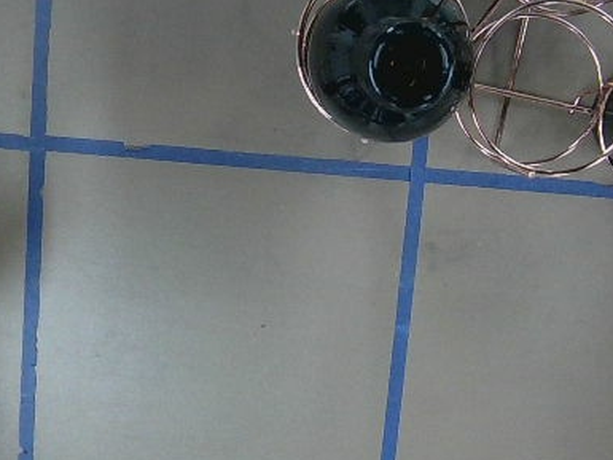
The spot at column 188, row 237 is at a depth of 19.1 inches.
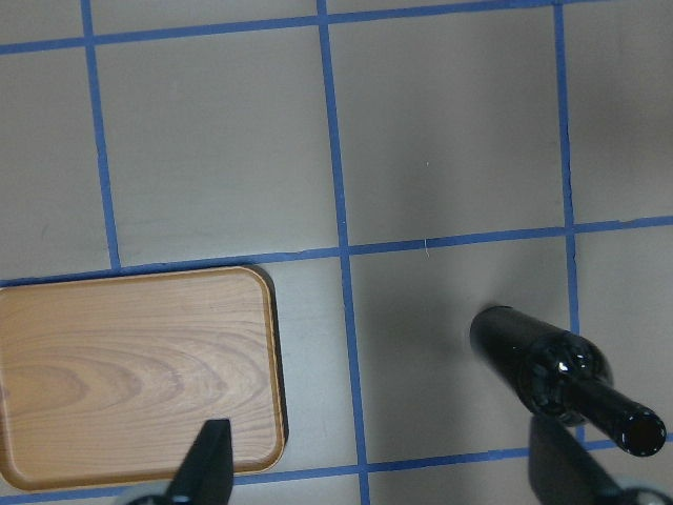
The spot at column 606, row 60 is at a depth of 20.0 inches.
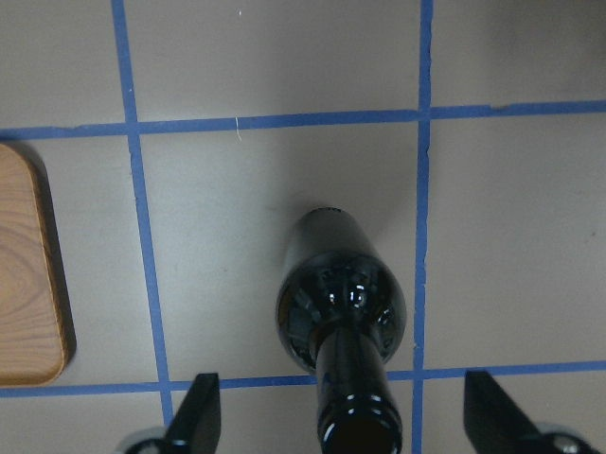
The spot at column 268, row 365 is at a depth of 16.2 inches.
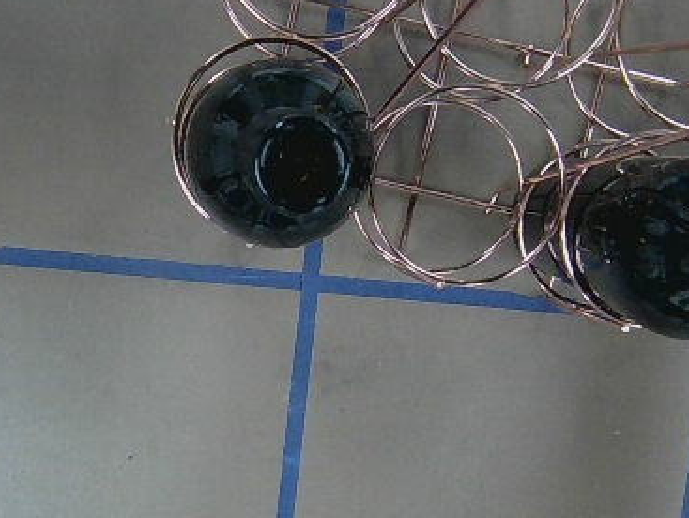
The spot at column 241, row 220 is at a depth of 12.4 inches.
